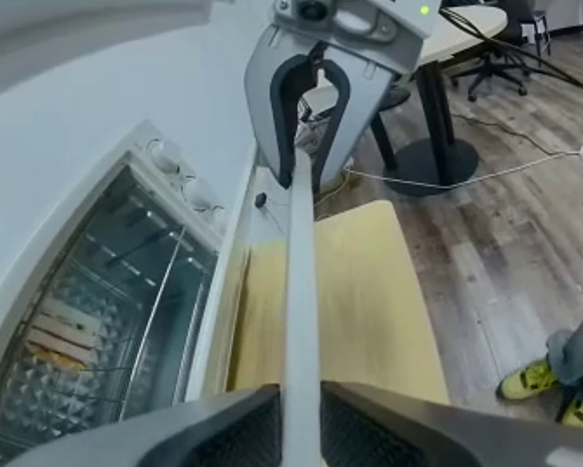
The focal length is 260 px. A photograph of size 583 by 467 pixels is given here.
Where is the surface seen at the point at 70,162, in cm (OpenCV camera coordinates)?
(-54.4, -18.7, 53.4)

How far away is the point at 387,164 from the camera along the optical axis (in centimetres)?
159.9

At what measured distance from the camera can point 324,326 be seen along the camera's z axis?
11.84 inches

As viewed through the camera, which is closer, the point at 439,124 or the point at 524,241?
the point at 524,241

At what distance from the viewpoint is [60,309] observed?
247 mm

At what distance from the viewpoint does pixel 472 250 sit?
99.7 cm

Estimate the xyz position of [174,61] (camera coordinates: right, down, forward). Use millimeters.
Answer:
(-544, -822, 1083)

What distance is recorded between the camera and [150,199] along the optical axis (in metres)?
0.302

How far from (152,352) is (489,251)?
3.987 feet

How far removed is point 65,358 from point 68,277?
184 mm

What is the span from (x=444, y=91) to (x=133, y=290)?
1.737m

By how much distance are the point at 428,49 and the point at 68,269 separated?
43.18 inches

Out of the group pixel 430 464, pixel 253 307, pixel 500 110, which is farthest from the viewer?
pixel 500 110

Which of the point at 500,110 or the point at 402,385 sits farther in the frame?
the point at 500,110

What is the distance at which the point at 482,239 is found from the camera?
3.282ft

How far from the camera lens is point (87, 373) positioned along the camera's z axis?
32.3 centimetres

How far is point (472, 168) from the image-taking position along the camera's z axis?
1.271 metres

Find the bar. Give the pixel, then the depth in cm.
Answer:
[298, 340], 11.9 cm
